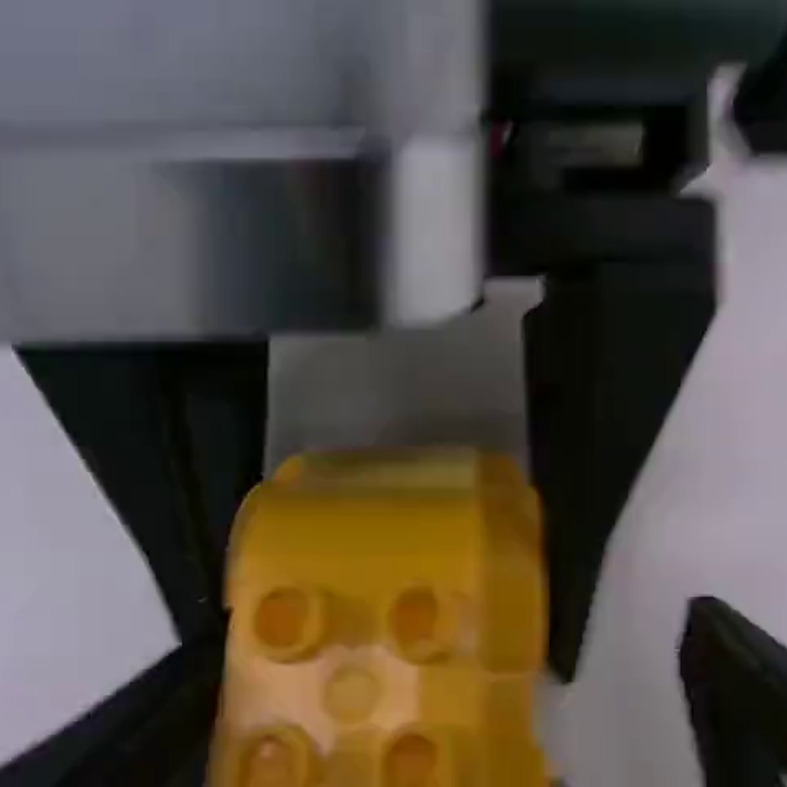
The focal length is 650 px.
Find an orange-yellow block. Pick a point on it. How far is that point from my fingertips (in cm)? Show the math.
Where the fingertips would meet: at (477, 636), depth: about 9.5 cm
Orange-yellow block: at (384, 574), depth: about 8.7 cm
Ahead = object depth - fingertip depth = 8.7 - 9.5 = -0.8 cm
Right of the fingertips: about -1.3 cm
Down from the fingertips: about -1.1 cm
Distance = sqrt(ahead^2 + right^2 + down^2) = sqrt((-0.8)^2 + (-1.3)^2 + (-1.1)^2) = 1.9 cm
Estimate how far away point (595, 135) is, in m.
0.095
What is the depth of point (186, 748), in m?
0.071
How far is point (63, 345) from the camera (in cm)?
8.9
